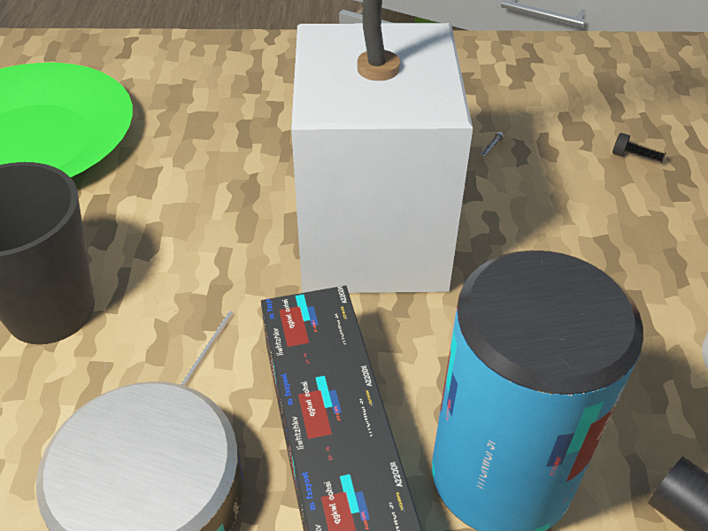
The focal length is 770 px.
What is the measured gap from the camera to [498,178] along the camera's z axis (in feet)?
1.669

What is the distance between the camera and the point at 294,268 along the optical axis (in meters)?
0.452

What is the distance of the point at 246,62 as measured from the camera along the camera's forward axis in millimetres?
603

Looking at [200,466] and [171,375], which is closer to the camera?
[200,466]

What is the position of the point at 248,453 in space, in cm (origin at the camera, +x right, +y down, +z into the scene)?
(-5.1, 9.0, 36.9)

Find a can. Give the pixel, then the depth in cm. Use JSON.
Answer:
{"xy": [142, 464], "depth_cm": 32.6}

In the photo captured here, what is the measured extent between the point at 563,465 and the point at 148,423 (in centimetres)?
17.7

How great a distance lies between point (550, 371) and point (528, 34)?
0.448m

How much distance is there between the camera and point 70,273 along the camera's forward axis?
0.386 metres

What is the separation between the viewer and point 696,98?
1.878 feet

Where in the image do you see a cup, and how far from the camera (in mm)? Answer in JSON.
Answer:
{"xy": [46, 265], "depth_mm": 368}

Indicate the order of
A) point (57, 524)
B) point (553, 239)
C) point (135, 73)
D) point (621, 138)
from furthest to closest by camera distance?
point (135, 73), point (621, 138), point (553, 239), point (57, 524)

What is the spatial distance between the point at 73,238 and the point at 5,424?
0.321 ft

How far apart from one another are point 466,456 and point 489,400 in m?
0.044

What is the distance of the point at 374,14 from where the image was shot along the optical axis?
35.1 centimetres

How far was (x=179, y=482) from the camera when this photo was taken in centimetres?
32.0

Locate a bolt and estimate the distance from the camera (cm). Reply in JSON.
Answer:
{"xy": [491, 144], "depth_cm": 52.6}

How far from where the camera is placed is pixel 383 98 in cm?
36.6

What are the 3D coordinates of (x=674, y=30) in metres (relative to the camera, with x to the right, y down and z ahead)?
(0.429, -0.315, 1.026)

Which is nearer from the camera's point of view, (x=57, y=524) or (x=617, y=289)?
(x=617, y=289)
